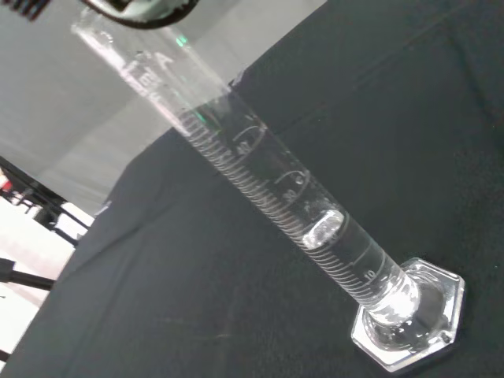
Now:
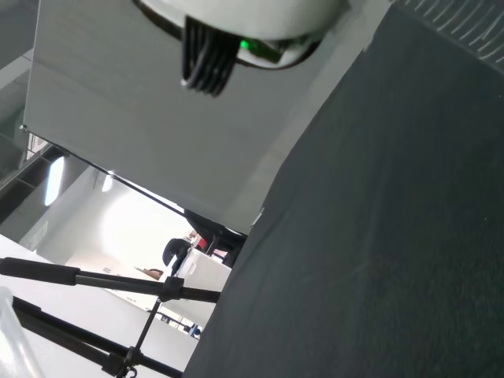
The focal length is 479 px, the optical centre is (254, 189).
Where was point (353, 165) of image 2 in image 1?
[219, 222]
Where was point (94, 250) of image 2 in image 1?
out of view
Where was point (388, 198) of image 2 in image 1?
[251, 279]
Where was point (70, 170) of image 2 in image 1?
out of view
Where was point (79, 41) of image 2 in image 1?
out of view
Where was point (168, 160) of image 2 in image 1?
out of view
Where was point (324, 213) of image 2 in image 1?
[188, 255]
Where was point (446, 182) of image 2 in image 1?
[297, 295]
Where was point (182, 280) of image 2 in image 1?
[13, 263]
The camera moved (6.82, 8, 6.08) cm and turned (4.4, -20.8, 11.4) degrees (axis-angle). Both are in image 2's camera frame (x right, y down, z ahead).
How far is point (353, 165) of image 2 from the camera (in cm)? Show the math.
Match in image 1: (219, 222)
Lens distortion: small
Corrected for the turn = (219, 222) rotated by (-4.4, 20.8, -11.4) degrees = (408, 250)
Disparity in y = 250 - 165 = 85 px
Pixels from centre = 250 - 189 = 61 px
Depth = (focal length · move down - pixels from centre · move ahead) / disparity = (479 · 8 - 61 · 6.08) / 85 = (3832 - 370.88) / 85 = 3461.12 / 85 = 40.7 cm
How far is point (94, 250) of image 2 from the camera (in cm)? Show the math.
Match in image 1: out of view, so can't triangulate
Depth ≈ 712.4 cm
